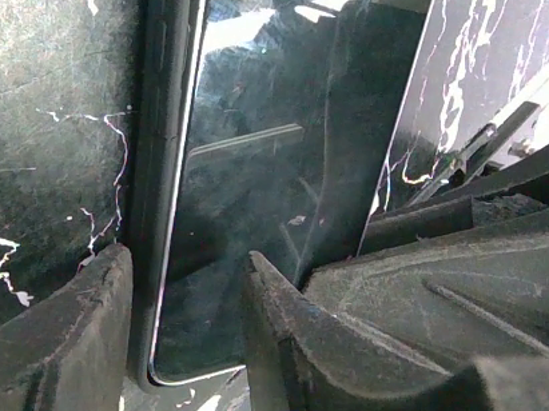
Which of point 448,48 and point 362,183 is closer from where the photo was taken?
point 362,183

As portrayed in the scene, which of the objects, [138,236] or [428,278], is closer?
[138,236]

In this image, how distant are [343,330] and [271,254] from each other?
0.07 meters

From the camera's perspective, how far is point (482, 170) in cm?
36.6

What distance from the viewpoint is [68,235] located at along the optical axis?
12.9cm

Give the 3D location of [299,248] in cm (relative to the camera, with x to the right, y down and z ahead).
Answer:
(0.7, 1.3, 17.7)

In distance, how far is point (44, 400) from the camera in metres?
0.06

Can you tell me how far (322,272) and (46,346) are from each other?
10.9cm

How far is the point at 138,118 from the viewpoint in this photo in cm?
13.4

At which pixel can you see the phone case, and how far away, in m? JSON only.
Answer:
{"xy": [170, 68], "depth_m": 0.124}

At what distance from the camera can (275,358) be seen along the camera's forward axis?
3.44 inches

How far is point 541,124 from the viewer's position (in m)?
0.46

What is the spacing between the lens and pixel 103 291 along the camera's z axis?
0.11m

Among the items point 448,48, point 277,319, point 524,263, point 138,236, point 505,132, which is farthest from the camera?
point 505,132

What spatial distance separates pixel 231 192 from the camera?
14.8 centimetres

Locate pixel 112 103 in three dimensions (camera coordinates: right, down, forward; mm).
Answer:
(-36, -23, 125)

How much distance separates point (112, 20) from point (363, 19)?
0.07 meters

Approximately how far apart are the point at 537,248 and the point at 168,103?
4.08 inches
